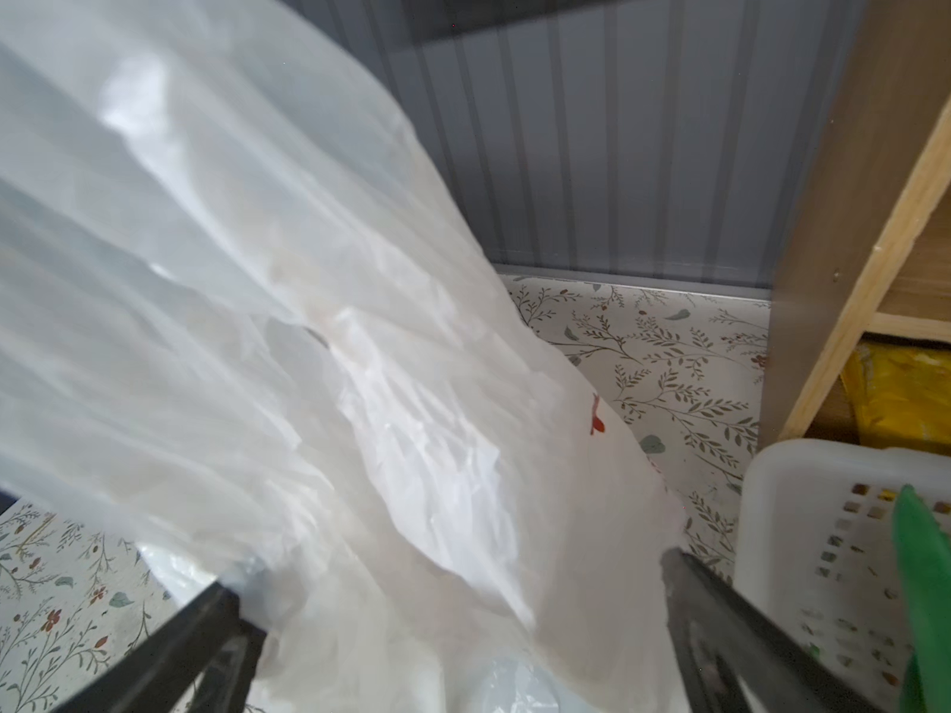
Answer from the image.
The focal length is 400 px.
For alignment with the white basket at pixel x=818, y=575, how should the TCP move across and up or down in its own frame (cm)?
You'd move 21.9 cm to the right and 14.4 cm down.
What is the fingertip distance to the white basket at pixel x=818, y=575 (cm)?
I estimate 28.0 cm.
